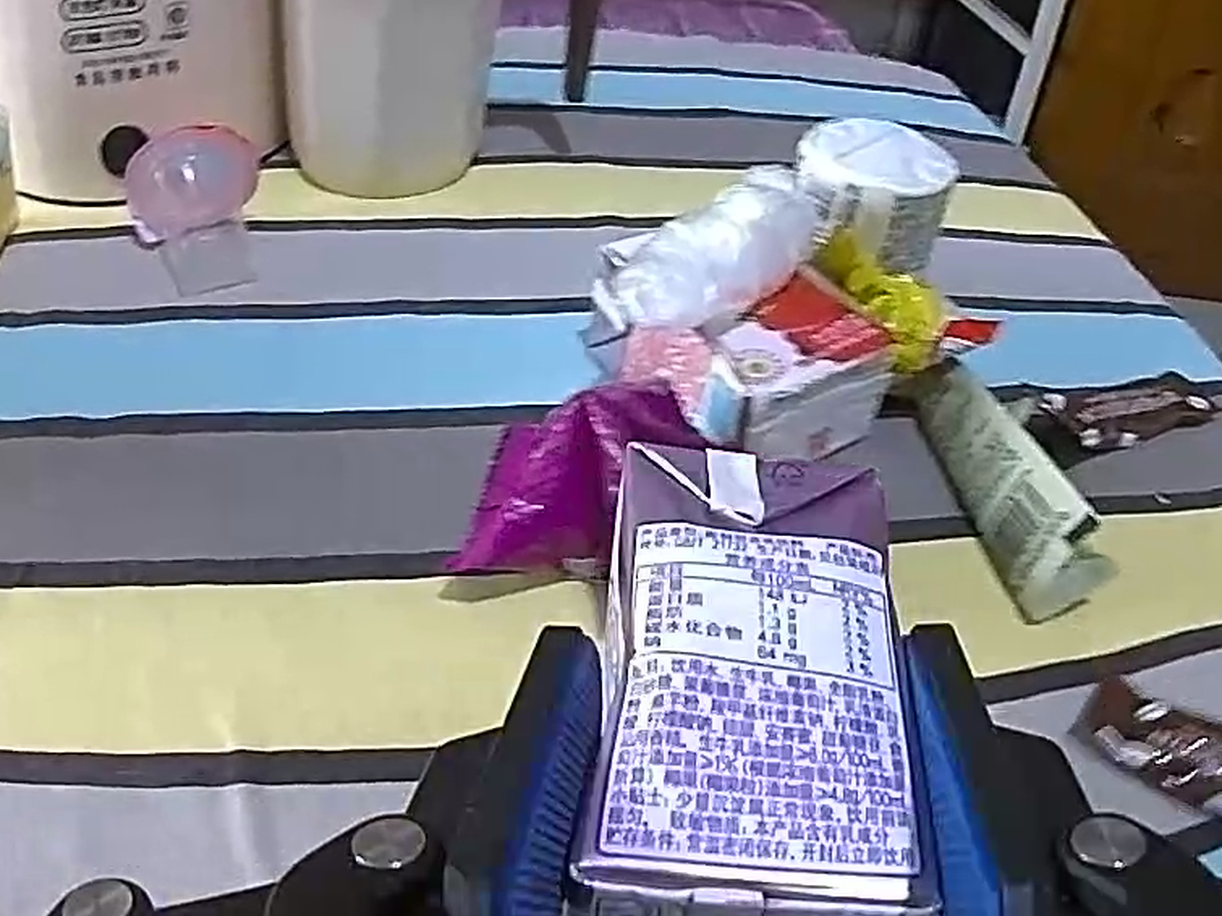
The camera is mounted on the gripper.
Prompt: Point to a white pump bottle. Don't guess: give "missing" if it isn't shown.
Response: missing

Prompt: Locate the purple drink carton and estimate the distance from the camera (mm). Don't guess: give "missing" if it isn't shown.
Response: (746, 717), 101 millimetres

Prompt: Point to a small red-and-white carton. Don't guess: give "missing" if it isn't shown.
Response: (798, 376)

